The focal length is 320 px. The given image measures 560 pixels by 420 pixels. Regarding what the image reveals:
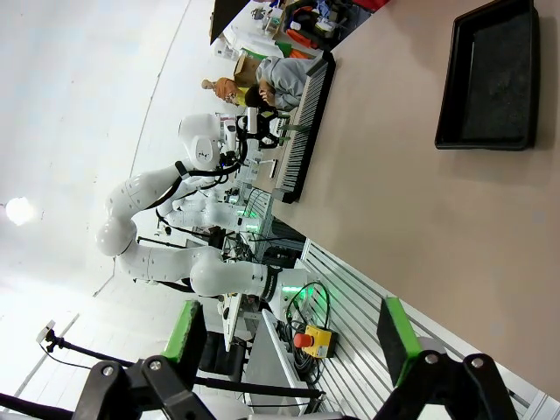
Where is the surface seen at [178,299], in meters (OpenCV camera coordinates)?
(-1.781, 1.412, 5.136)

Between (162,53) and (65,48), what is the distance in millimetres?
1820

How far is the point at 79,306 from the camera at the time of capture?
3667mm

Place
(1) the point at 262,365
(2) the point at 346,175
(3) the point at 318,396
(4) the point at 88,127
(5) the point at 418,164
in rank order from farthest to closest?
(4) the point at 88,127
(1) the point at 262,365
(3) the point at 318,396
(2) the point at 346,175
(5) the point at 418,164

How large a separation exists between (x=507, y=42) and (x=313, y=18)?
14.037 ft

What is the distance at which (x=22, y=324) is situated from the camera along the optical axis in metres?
2.682

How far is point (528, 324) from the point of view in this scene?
192 millimetres

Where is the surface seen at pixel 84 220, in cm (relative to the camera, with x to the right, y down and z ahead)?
(-335.6, 3.4, 463.5)

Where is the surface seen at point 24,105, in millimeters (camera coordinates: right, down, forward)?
(-4444, -1941, 3860)

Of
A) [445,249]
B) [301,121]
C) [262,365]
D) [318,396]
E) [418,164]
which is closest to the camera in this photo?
[445,249]

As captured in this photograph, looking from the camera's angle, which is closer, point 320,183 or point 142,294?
point 320,183

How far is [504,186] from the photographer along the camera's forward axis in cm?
25.4

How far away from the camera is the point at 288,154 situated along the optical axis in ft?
3.732

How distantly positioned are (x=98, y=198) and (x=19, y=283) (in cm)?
195.0

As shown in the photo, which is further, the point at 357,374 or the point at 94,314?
the point at 94,314

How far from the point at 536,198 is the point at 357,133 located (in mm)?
452

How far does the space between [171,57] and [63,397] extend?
488.9cm

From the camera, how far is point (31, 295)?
3314 millimetres

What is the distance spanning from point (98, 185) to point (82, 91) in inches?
63.38

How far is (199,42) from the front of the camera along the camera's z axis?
447.6 cm

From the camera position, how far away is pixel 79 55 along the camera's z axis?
156.71 inches

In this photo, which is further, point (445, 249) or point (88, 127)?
point (88, 127)

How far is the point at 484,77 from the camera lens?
284 mm
